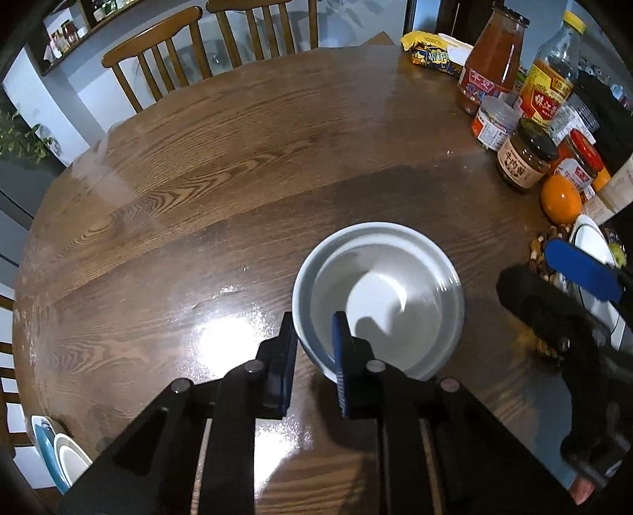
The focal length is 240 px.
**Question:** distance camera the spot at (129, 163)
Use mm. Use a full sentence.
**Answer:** Relative to the camera, the spot at (129, 163) sits at a depth of 238 millimeters.

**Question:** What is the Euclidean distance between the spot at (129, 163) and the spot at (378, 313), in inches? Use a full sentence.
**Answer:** Between the spot at (129, 163) and the spot at (378, 313), the distance is 13.7 inches.

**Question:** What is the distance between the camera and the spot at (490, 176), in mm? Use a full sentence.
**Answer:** The spot at (490, 176) is at a depth of 203 millimeters.

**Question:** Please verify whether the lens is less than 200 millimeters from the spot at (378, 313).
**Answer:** Yep

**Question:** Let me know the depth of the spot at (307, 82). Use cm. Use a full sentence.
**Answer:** In this image, the depth of the spot at (307, 82) is roughly 26.7 centimeters.

